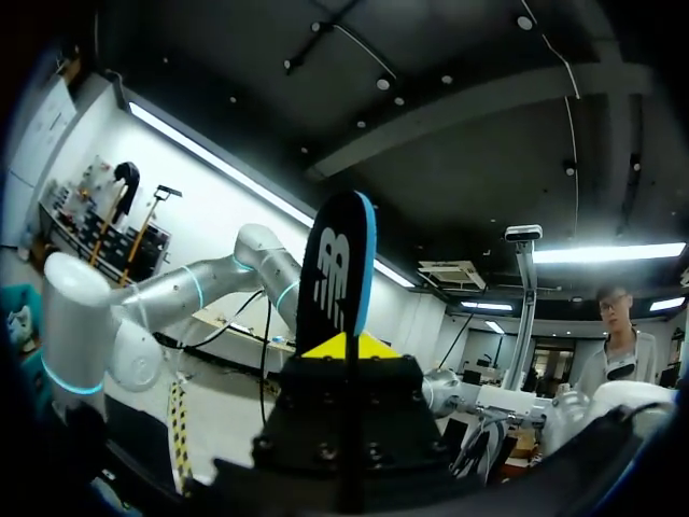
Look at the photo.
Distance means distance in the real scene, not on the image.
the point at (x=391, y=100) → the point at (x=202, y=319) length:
123 in
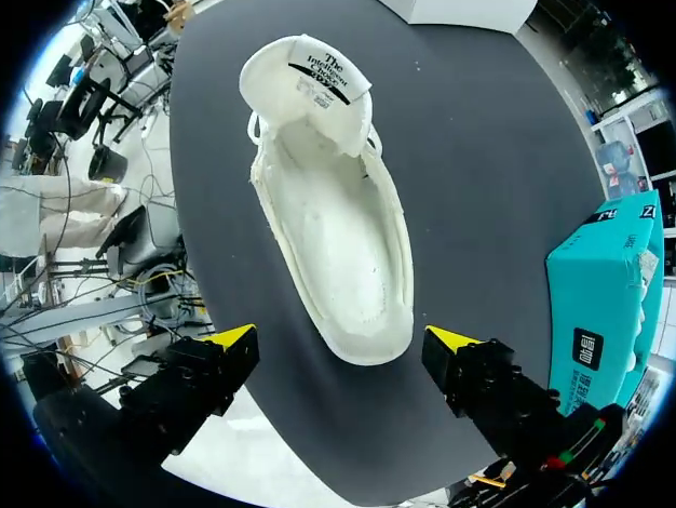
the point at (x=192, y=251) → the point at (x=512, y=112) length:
18 in
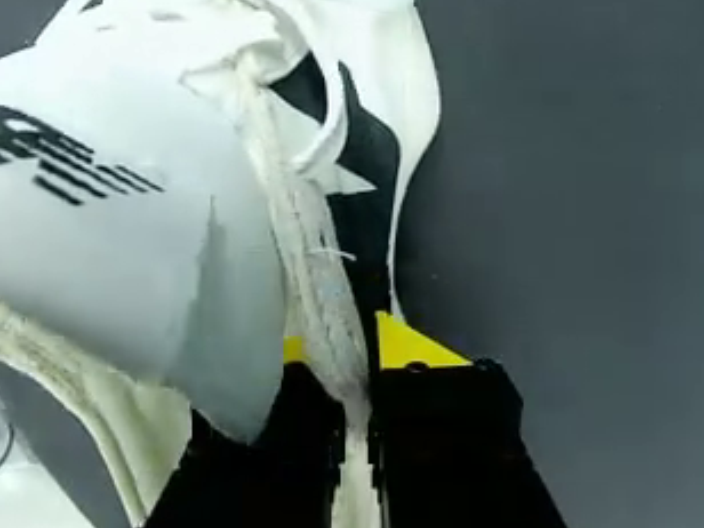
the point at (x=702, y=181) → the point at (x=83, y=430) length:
14 in
